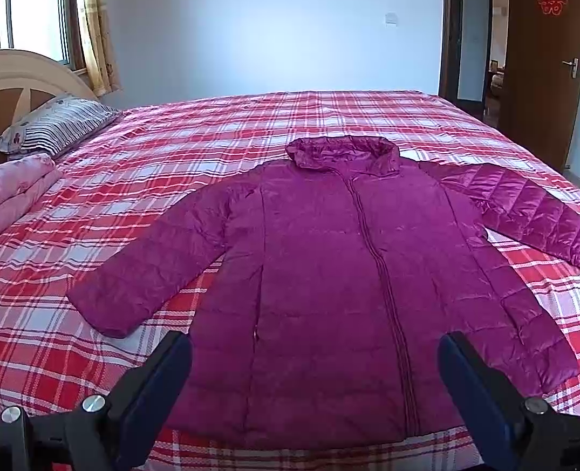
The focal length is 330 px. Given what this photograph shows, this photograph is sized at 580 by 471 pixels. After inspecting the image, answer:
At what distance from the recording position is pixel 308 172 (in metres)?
0.640

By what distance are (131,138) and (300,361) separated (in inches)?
42.09

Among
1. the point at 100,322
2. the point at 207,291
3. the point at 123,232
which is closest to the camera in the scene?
the point at 100,322

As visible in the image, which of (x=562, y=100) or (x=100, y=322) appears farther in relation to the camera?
(x=562, y=100)

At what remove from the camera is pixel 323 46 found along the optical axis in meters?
2.181

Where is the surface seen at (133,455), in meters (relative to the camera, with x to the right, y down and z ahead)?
(-0.042, 0.057, 0.066)

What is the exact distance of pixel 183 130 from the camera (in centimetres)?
108.1

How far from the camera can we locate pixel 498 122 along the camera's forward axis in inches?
103.46

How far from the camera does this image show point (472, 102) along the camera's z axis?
387.2 cm

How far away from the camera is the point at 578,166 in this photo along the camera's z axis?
5.723 feet

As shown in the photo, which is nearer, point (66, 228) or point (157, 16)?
point (66, 228)

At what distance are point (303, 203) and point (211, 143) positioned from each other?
19.66 inches

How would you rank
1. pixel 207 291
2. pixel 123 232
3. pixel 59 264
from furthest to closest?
1. pixel 123 232
2. pixel 59 264
3. pixel 207 291

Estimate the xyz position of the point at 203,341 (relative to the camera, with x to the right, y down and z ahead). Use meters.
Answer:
(-0.096, 0.115, 0.341)

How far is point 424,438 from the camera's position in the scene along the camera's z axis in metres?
0.264

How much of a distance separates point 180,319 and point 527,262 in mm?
497

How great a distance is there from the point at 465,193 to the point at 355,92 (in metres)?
1.143

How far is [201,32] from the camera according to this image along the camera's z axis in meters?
2.074

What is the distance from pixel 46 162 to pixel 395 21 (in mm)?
2435

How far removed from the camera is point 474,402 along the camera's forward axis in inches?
2.97

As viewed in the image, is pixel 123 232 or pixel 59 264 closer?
pixel 59 264

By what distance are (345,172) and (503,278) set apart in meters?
0.381

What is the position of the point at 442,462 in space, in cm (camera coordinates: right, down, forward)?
(15.4, 23.7, 25.9)
